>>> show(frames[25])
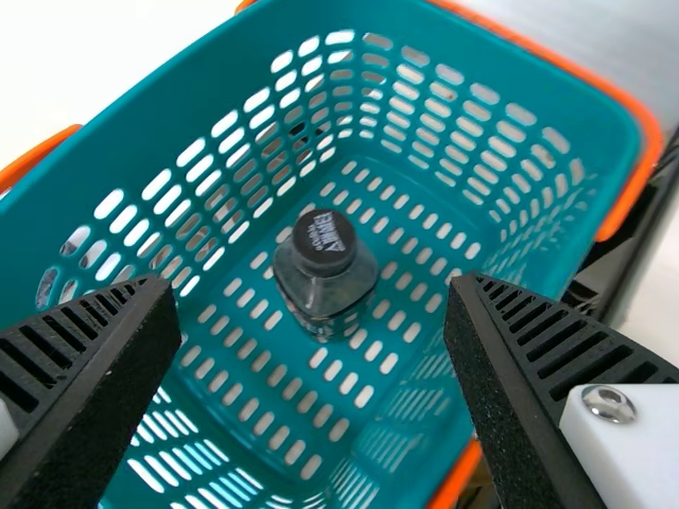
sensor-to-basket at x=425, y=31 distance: 33.2cm
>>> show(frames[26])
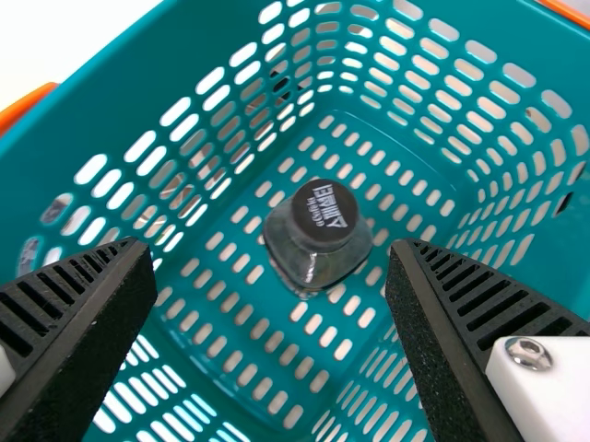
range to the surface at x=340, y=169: 39.7cm
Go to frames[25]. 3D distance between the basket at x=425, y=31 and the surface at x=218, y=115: 17.9cm
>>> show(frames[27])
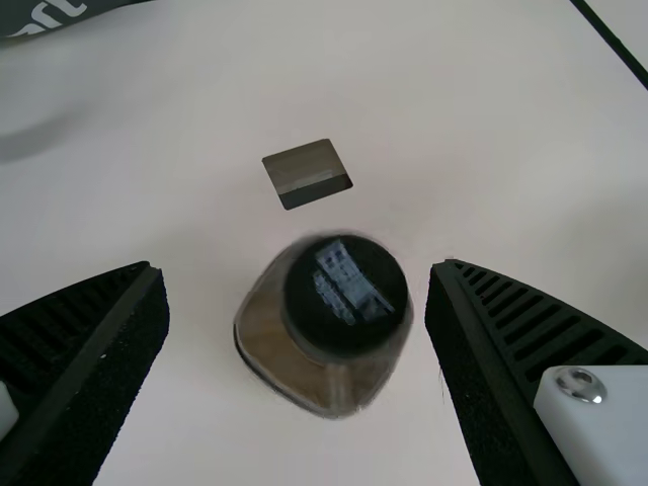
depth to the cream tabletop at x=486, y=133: 36.5cm
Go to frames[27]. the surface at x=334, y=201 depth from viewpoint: 31.8cm
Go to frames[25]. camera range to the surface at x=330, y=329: 33.3cm
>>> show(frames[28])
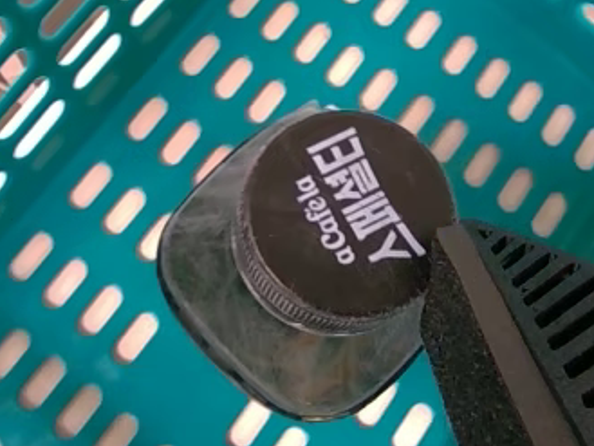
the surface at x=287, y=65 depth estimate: 31.2cm
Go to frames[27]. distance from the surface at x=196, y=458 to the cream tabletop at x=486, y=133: 34.9cm
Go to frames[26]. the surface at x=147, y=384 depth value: 25.6cm
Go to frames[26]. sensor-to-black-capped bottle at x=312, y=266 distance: 22.3cm
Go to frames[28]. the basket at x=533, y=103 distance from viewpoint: 32.3cm
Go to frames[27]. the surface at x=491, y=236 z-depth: 32.5cm
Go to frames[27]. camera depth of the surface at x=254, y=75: 35.5cm
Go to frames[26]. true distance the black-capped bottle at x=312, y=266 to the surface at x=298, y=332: 14.0cm
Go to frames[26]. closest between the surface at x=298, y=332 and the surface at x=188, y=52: The surface at x=188, y=52
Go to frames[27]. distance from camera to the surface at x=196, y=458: 24.0cm
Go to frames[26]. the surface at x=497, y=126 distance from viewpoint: 31.0cm
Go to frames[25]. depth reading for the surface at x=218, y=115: 30.2cm
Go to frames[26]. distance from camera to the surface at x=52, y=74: 40.4cm
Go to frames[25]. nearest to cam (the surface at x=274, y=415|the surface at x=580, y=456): The surface at x=580, y=456
